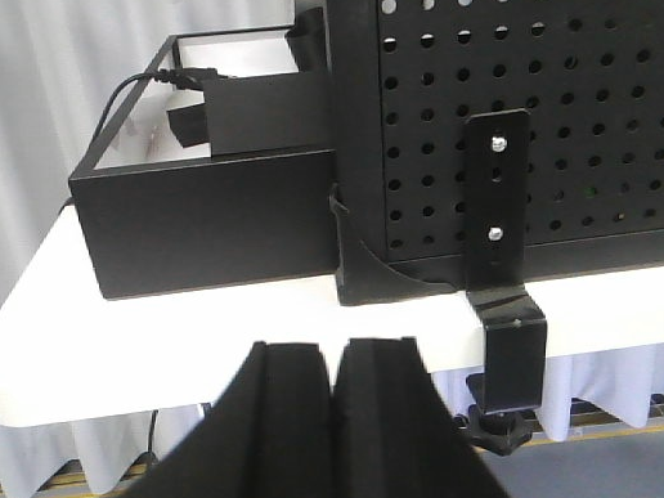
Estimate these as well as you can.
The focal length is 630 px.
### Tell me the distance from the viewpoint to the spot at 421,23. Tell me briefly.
Close to 0.261 metres.

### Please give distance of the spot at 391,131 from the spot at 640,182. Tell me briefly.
About 0.126 metres.

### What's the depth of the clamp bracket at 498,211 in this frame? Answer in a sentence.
The camera is 0.303 metres from the clamp bracket at 498,211.

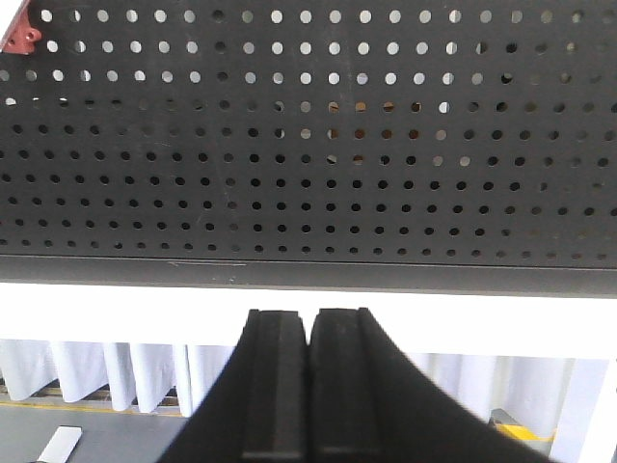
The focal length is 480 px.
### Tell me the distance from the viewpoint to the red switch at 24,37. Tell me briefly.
Close to 0.267 metres.

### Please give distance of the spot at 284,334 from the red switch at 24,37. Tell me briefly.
About 0.257 metres.

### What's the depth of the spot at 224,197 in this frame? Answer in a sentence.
The camera is 0.312 metres from the spot at 224,197.

